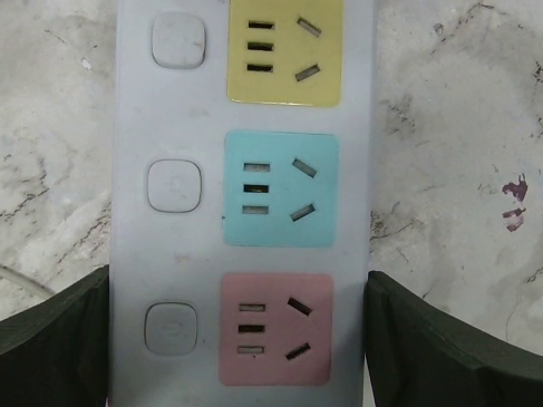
Which has the lower depth value, point (298, 21) or point (494, 348)?
=> Point (494, 348).
